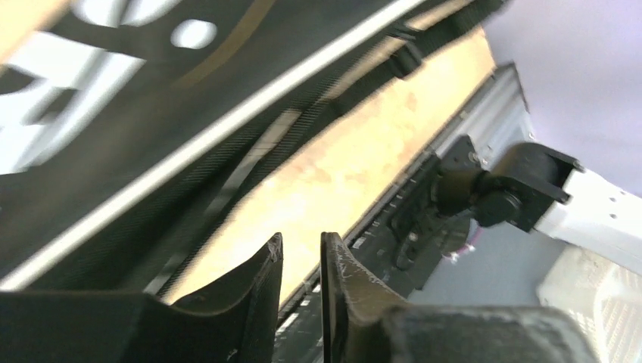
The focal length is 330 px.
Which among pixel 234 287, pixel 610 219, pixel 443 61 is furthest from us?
pixel 443 61

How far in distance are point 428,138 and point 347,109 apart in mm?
236

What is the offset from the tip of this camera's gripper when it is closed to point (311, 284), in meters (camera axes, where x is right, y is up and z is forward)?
(-0.007, -0.078, 0.186)

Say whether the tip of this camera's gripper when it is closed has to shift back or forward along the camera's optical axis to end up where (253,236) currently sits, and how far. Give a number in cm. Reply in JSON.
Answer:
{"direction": "forward", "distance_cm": 15.1}

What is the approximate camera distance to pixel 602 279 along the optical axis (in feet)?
1.807

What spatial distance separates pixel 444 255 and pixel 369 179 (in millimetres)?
172

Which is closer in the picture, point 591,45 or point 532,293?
point 591,45

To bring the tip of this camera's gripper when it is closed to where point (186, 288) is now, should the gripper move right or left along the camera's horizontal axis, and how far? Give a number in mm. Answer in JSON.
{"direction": "left", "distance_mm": 107}

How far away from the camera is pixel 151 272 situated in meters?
0.150

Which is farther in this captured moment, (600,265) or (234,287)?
(600,265)

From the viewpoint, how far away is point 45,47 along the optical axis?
20.9 cm

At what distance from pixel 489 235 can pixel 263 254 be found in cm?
50.5

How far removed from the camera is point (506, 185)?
0.328 m

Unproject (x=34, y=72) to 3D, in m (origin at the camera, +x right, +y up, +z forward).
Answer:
(-0.183, 0.071, 0.202)

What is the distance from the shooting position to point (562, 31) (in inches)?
19.20

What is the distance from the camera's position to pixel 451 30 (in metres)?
0.209

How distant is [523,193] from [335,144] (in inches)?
7.70

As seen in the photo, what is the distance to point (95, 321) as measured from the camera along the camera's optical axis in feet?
0.104

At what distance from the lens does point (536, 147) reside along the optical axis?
343mm

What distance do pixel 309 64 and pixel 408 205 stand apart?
0.306 metres

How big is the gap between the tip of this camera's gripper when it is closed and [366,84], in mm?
134

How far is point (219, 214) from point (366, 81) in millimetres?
141

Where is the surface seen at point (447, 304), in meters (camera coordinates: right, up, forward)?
(0.173, -0.170, 0.459)

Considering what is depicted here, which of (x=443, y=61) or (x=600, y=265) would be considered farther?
(x=600, y=265)

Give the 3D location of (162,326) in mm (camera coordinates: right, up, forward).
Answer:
(-21, -18, 42)

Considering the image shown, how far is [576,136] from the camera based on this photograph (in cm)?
56.7

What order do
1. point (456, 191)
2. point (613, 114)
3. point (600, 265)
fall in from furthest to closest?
point (600, 265) → point (613, 114) → point (456, 191)
